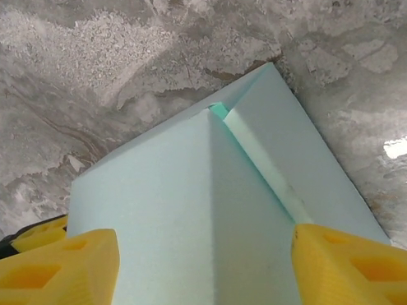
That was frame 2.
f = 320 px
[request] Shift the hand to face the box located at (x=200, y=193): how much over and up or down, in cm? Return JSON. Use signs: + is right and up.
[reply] {"right_cm": -0.1, "up_cm": 0.7}
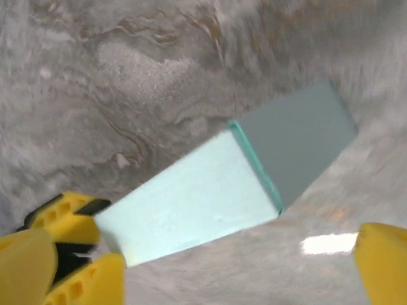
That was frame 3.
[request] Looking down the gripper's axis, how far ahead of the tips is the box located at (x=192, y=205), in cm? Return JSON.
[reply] {"value_cm": 5.1}
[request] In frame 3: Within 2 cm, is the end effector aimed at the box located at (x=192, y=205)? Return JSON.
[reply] {"value": false}
